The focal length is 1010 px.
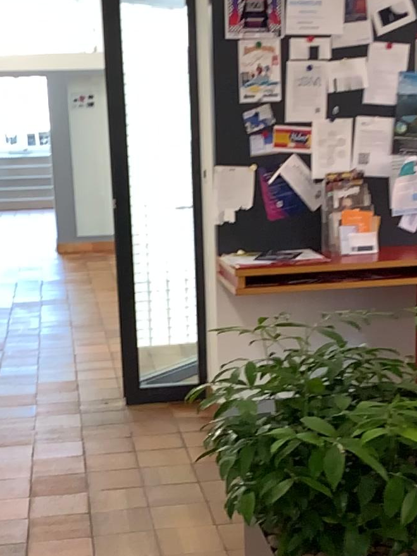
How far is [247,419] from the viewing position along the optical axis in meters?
2.50

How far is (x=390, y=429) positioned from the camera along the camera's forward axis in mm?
2334

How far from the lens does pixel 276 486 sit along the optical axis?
2364 millimetres

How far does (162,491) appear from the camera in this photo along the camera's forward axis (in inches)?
173
